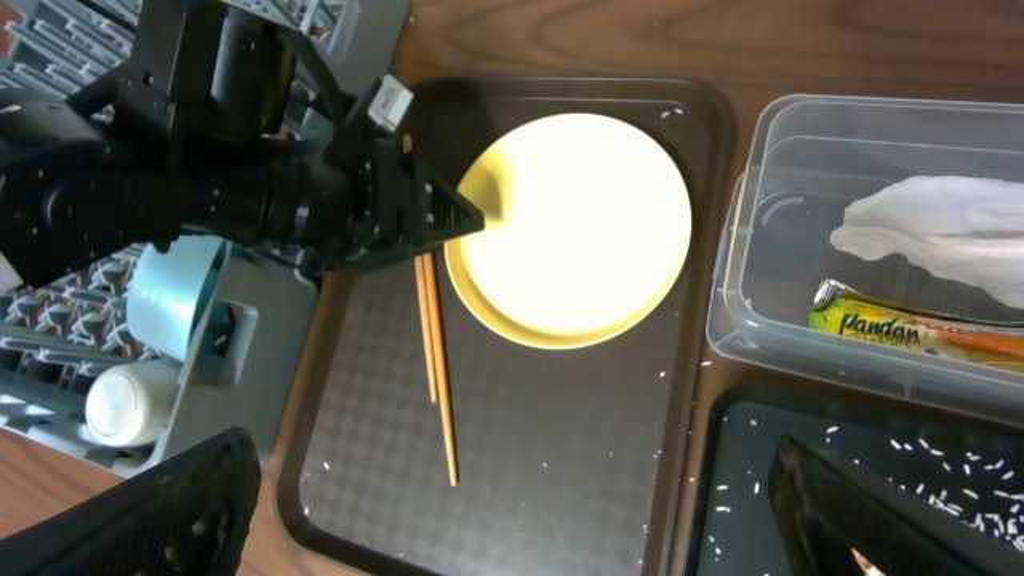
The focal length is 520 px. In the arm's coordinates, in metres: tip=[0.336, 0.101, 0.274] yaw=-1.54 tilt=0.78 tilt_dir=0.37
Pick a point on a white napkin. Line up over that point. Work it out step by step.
White napkin: at (944, 221)
Where the gripper would land: (636, 453)
Offset right in the picture ≈ 0.186 m
Offset up in the picture ≈ 0.129 m
Picture right, in the arm's axes = (cos(yaw), sin(yaw)) = (cos(-1.54), sin(-1.54)) = (0.031, -1.000)
Picture up, in the arm's axes = (-sin(yaw), cos(yaw)) = (1.000, 0.031)
Move = offset right × picture right + offset up × picture up = 0.186 × (0.031, -1.000) + 0.129 × (1.000, 0.031) = (0.135, -0.182) m
Goal = tip + move = (0.336, 0.101) + (0.135, -0.182) = (0.471, -0.081) m
Distance to move = √(0.135² + (-0.182)²) = 0.227 m
Lined up before the move (within 0.02 m)? 0.227 ≥ 0.02, so no
